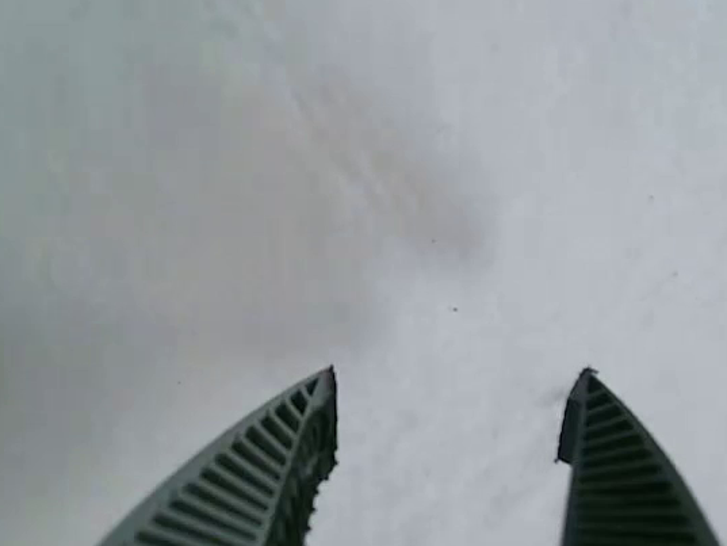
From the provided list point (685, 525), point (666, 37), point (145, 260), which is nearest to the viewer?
point (685, 525)

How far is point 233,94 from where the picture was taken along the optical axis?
143mm

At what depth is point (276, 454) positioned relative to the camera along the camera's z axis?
9.9 centimetres

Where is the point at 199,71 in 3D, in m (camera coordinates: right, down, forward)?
(-0.038, -0.046, 0.142)

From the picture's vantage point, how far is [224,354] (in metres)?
0.14

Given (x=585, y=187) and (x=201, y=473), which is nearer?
(x=201, y=473)

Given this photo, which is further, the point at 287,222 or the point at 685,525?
the point at 287,222

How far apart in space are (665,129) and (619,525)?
115 mm

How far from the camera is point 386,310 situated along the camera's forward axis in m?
0.15

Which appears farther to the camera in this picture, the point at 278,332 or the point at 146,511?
the point at 278,332

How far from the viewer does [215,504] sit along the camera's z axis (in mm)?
89

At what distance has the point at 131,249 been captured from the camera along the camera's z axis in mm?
140

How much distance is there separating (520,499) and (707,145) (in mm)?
105

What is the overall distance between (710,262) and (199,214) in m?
0.13

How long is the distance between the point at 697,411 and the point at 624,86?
0.09 meters

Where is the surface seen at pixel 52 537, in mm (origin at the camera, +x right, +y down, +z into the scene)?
(-70, 59, 137)

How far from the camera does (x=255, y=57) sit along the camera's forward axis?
0.473 feet

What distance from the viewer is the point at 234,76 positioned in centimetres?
14.3

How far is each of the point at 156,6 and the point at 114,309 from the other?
69mm

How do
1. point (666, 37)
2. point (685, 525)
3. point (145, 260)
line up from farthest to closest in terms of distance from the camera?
point (666, 37) → point (145, 260) → point (685, 525)

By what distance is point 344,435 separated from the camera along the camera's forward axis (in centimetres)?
14.6

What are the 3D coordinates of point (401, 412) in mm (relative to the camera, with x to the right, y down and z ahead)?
(9, 34, 148)
